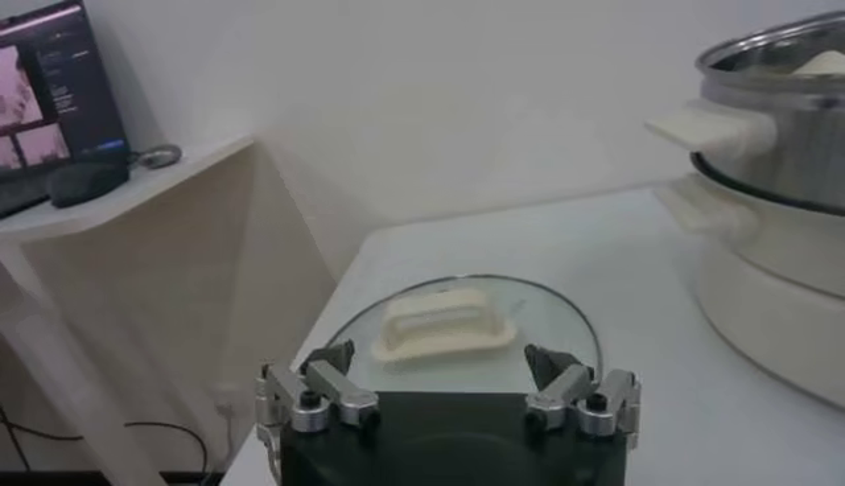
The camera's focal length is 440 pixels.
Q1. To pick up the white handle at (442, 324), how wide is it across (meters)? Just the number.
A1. 0.055

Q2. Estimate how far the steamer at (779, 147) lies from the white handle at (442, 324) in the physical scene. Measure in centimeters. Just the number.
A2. 27.3

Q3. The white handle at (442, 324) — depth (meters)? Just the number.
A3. 0.398

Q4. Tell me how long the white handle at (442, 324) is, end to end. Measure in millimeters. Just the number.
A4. 118

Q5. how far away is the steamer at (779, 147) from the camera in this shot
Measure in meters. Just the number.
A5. 0.248

